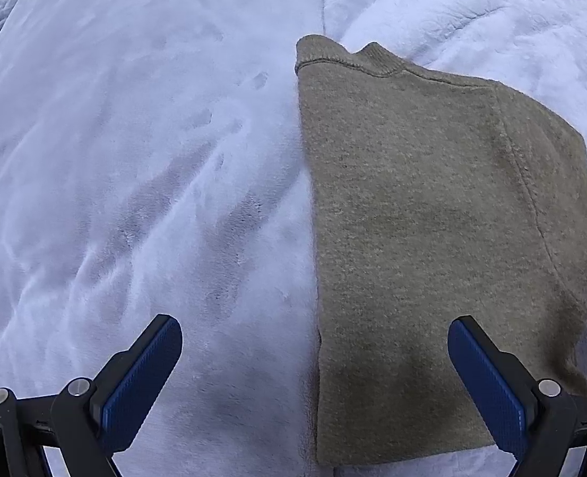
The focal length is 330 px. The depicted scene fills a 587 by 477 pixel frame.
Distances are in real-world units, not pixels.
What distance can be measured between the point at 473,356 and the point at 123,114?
0.998ft

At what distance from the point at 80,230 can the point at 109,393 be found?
0.22 m

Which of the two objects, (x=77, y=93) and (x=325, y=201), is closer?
(x=325, y=201)

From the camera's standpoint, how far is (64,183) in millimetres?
243

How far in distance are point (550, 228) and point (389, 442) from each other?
0.584 ft

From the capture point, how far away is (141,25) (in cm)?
27.0

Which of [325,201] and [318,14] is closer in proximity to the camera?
[325,201]

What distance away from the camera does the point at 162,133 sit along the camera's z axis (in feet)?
0.81

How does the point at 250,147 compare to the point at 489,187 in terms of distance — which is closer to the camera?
the point at 489,187

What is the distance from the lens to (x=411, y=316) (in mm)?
177

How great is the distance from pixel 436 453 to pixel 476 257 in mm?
133

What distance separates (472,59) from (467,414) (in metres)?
0.29

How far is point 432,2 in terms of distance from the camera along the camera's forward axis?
0.803 feet

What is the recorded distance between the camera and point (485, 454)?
17.8 centimetres

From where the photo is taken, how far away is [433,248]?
0.18 meters

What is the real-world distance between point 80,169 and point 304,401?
26.4 cm

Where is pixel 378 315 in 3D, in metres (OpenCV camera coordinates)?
(0.048, 0.045, 0.180)

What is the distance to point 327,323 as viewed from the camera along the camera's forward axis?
0.19 m

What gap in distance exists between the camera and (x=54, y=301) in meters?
0.23

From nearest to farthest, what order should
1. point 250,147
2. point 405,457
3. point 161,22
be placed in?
point 405,457 → point 250,147 → point 161,22

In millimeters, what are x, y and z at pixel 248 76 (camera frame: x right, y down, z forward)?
(-39, -134, 247)

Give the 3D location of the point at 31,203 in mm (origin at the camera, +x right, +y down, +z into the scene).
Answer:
(-256, -30, 243)

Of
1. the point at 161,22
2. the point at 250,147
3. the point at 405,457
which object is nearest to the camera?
the point at 405,457
